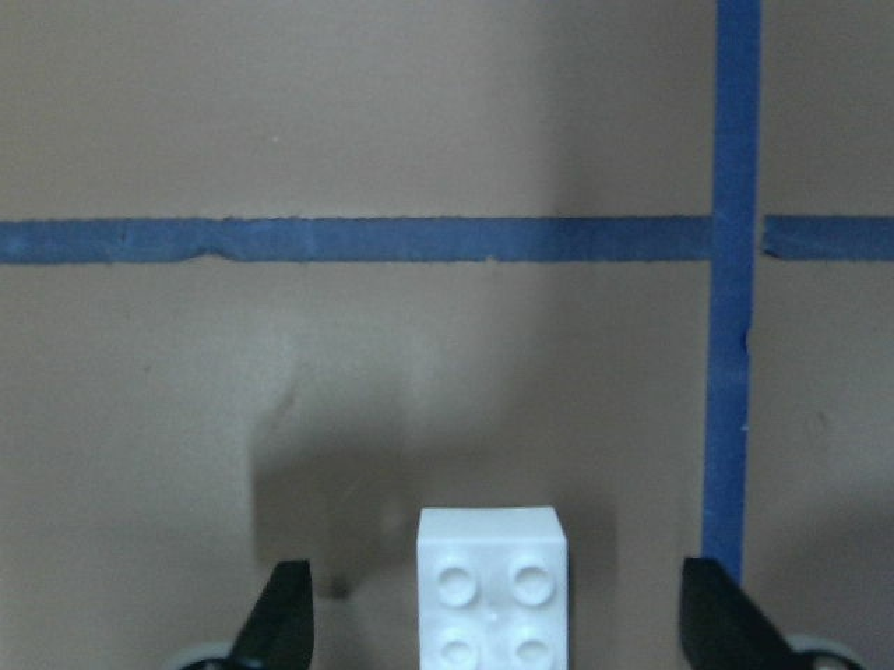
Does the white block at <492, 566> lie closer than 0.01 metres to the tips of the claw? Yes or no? No
